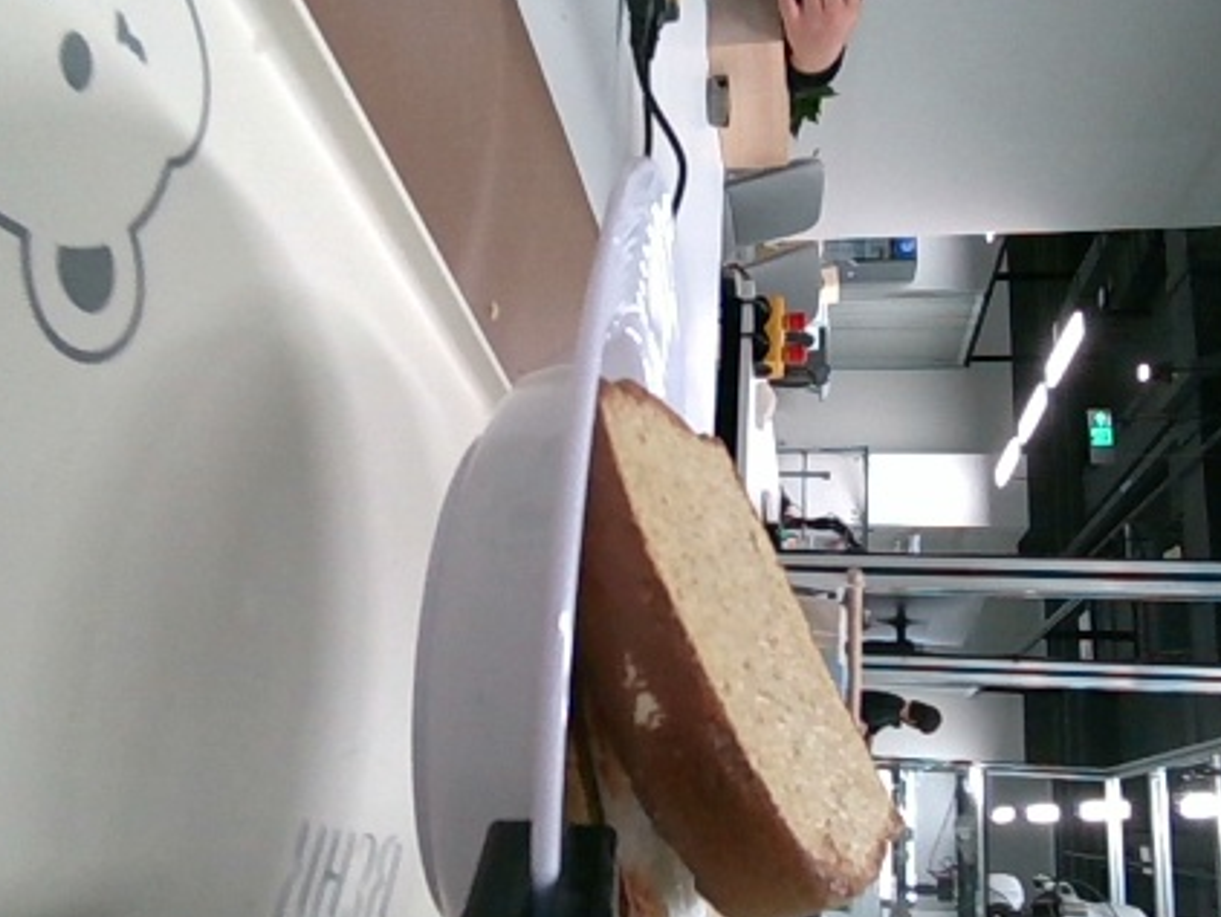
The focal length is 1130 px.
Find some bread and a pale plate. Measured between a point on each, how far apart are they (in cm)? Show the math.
Bread: at (716, 701), depth ≈ 16.4 cm
Pale plate: at (504, 556), depth ≈ 16.3 cm
Offset in the image plane ≈ 3.7 cm
Depth offset = 16.4 - 16.3 = 0.1 cm
Distance = sqrt(offset in the image plane^2 + depth offset^2) = sqrt(3.7^2 + 0.1^2) = 3.7 cm
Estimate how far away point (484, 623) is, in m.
0.16
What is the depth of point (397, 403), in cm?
36.1
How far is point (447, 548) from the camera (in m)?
0.17
